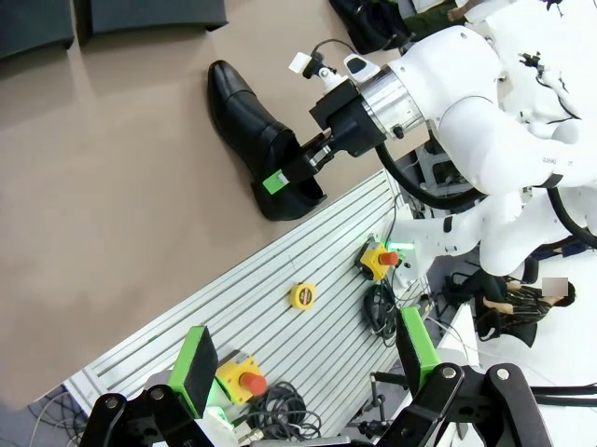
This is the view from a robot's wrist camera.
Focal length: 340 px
What's the camera depth reading for the spot at pixel (x=36, y=210)?

12.5 inches

What's the camera depth reading for the yellow tape measure @ (x=300, y=295)?

29.5 inches

What's the camera depth reading for the spot at pixel (x=469, y=59)?

13.0 inches

What's the camera depth reading for the spot at pixel (x=465, y=187)?

101.3 inches

